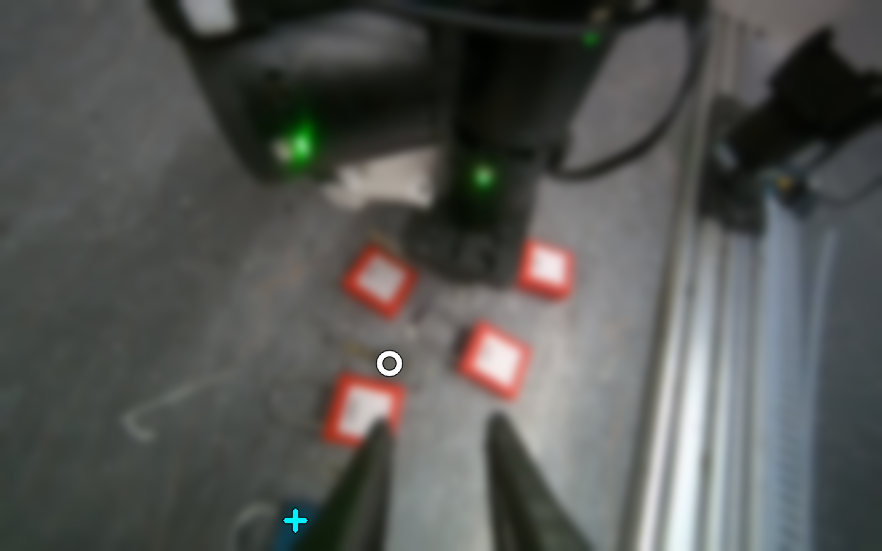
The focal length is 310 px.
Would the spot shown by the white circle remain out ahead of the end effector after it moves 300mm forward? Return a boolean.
False
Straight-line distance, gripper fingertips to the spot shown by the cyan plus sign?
154mm.
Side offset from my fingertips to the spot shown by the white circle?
Left by 37mm.
